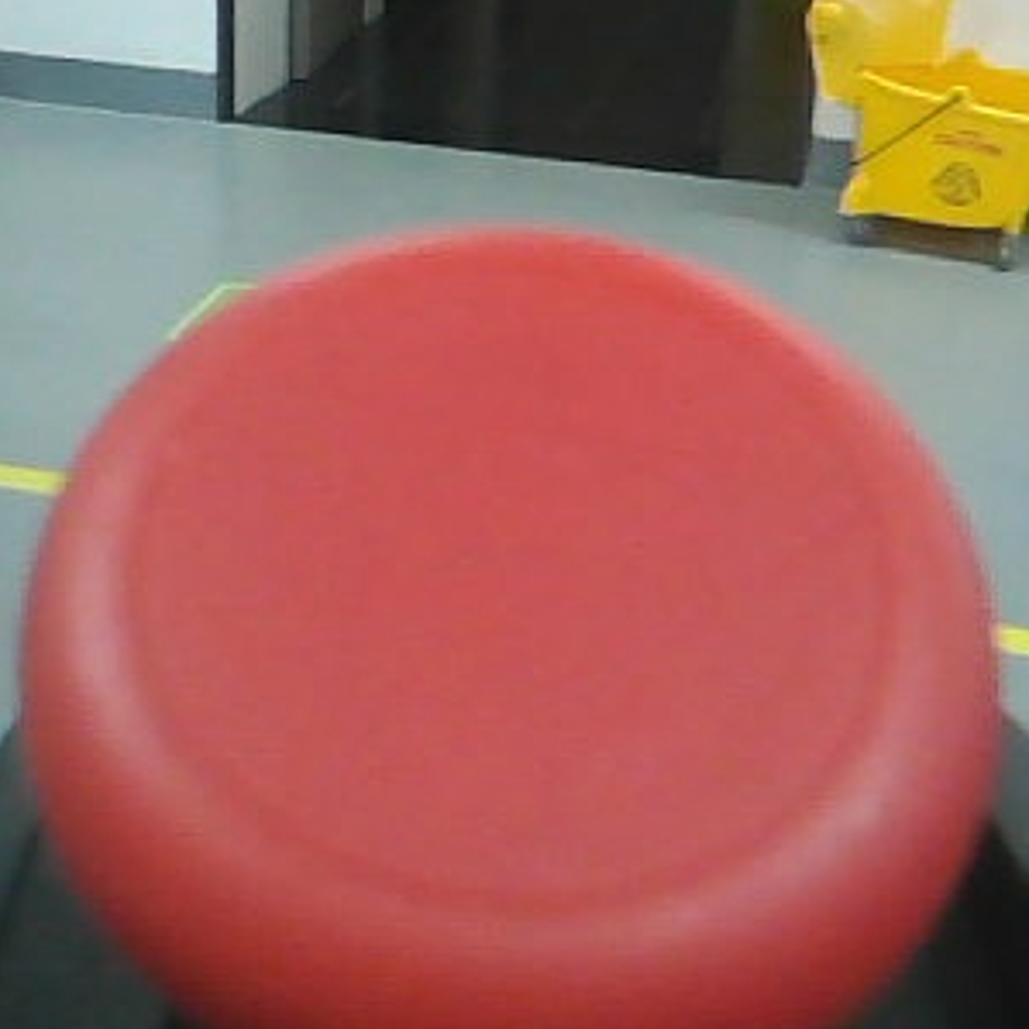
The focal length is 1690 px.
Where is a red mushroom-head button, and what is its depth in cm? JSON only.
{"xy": [514, 659], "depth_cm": 7.2}
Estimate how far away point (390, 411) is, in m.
0.080
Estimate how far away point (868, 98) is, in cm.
319.5
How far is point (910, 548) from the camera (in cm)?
7.6
